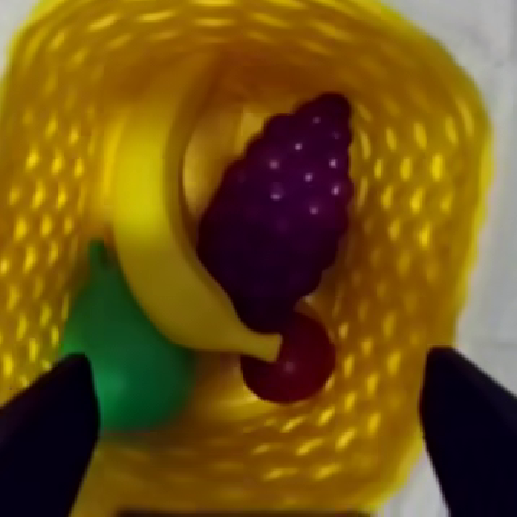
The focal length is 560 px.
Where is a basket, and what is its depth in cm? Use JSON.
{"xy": [308, 39], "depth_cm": 22.2}
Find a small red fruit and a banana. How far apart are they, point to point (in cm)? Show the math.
Small red fruit: at (288, 380), depth ~ 25.3 cm
Banana: at (179, 295), depth ~ 23.2 cm
Difference across the image ~ 6.1 cm
Depth difference = 25.3 - 23.2 = 2.1 cm
Total distance = sqrt(difference across the image**2 + depth difference**2) = sqrt(6.1**2 + 2.1**2) = 6.5 cm
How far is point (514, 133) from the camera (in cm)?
30.3
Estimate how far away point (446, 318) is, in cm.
20.9
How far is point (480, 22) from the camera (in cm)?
29.0
